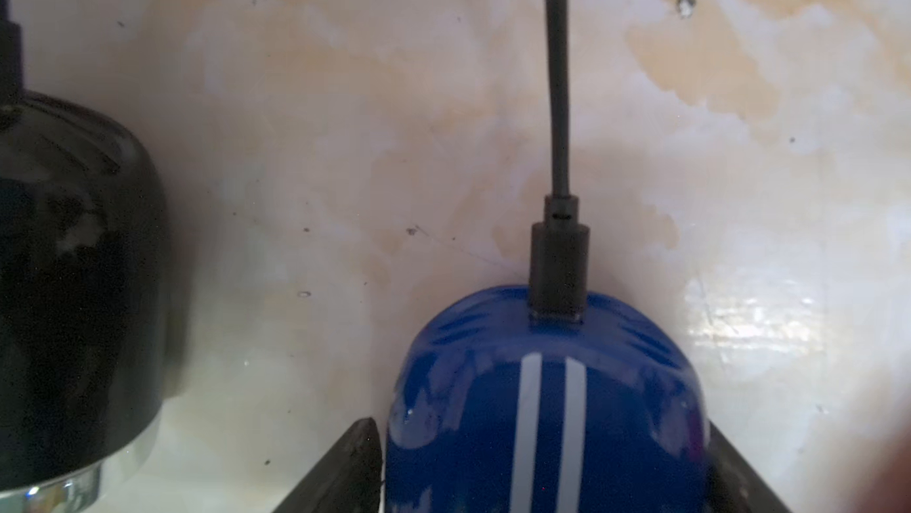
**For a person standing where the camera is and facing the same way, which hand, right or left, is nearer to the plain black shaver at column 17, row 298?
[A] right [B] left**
[B]

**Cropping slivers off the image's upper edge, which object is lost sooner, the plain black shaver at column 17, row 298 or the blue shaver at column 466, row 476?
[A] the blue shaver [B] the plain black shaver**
[B]

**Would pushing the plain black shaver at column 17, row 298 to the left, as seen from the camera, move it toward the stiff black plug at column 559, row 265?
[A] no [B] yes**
[A]

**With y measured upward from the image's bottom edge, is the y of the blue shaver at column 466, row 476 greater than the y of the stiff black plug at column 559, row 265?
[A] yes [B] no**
[B]

